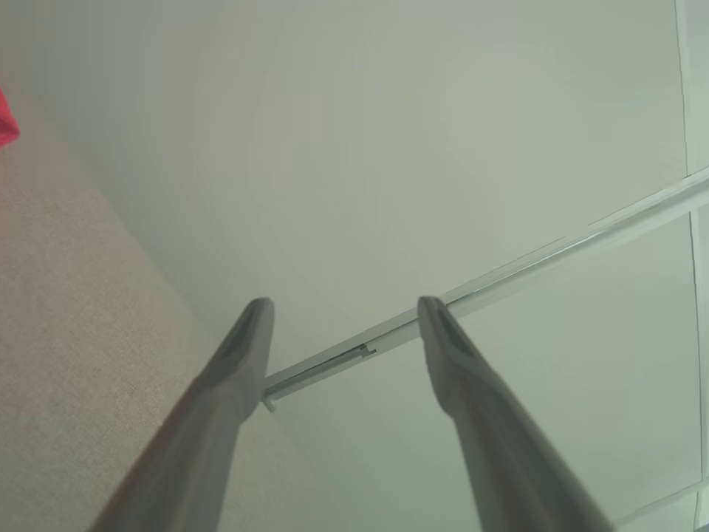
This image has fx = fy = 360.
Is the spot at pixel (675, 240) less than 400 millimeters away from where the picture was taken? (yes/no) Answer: no
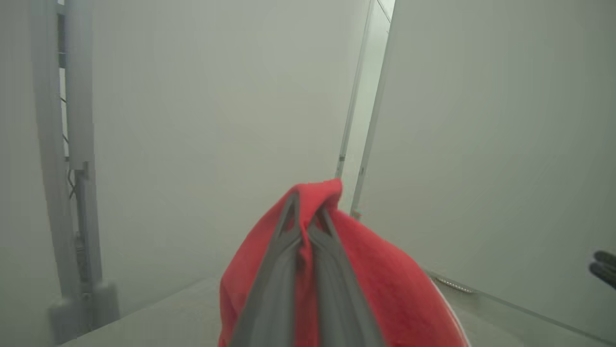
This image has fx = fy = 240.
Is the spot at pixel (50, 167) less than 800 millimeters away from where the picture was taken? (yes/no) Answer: yes
